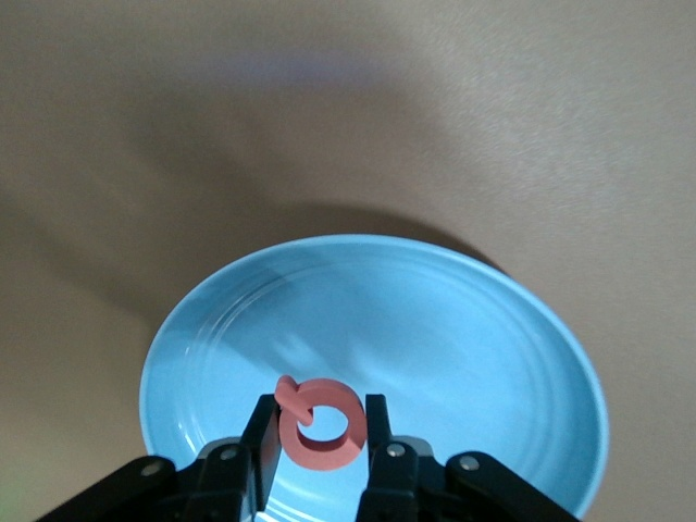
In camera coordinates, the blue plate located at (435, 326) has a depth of seventeen centimetres.
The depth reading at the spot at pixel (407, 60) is fourteen centimetres.
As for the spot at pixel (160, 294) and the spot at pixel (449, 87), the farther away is the spot at pixel (160, 294).
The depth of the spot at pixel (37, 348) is twenty-one centimetres.
